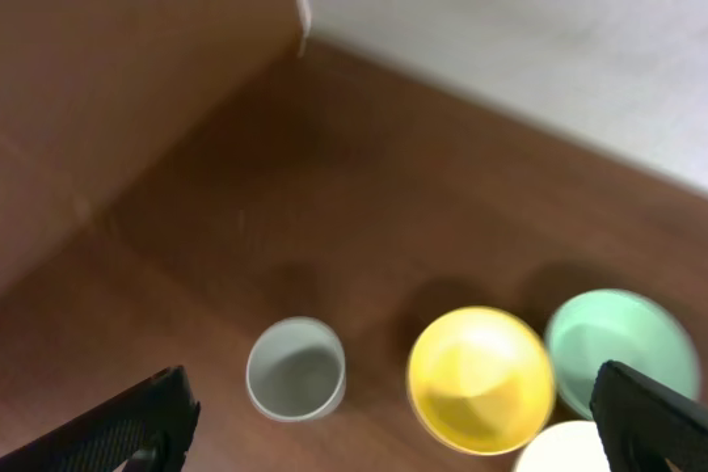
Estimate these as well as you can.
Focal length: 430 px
Which side of the green cup at pixel column 611, row 325, left or right, should a spoon go if it must sit between the green cup at pixel column 611, row 325 and the white cup at pixel column 296, row 358 in the picture?
Left
Turned a quarter turn clockwise, would the green cup at pixel column 611, row 325 sit above the white cup at pixel column 296, row 358 in the picture?
No
